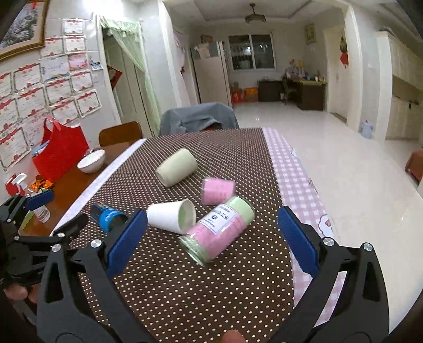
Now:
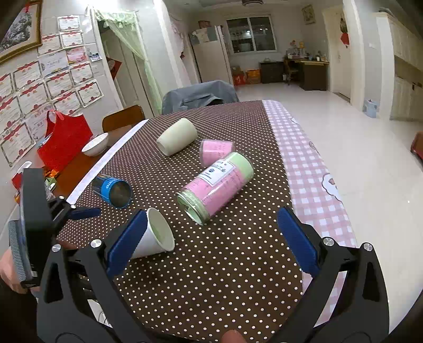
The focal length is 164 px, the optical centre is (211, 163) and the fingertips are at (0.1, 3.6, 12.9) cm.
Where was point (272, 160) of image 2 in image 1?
[271, 200]
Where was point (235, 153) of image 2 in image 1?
[237, 198]
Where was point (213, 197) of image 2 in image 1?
[215, 244]
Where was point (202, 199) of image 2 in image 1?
[204, 245]
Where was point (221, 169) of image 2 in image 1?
[224, 216]
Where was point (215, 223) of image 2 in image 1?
[216, 264]
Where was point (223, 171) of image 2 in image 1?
[225, 219]
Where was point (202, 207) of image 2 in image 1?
[204, 252]
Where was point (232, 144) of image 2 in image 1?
[233, 184]
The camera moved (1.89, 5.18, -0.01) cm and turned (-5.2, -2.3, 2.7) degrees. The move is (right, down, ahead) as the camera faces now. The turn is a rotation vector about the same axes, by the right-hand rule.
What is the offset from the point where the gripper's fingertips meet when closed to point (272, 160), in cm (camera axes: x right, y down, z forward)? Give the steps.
In image 1: (271, 200)
Lens distortion: too large to triangulate
Depth: about 34.6 cm
Right of the camera: about 13.4 cm
Down from the camera: about -0.6 cm
From the fingertips = (right, down, depth) - fingertips = (13.4, -0.6, 34.6) - (0.1, 3.6, 12.9) = (13.3, -4.2, 21.7) cm
Between the fingers? no
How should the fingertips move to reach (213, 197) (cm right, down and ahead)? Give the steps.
In image 1: (215, 244)
Lens distortion: too large to triangulate
Depth: about 23.9 cm
Right of the camera: about 0.2 cm
Down from the camera: about 5.1 cm
From the fingertips = (right, down, depth) - fingertips = (0.2, 5.1, 23.9) - (0.1, 3.6, 12.9) = (0.1, 1.5, 11.0) cm
Between the fingers? no
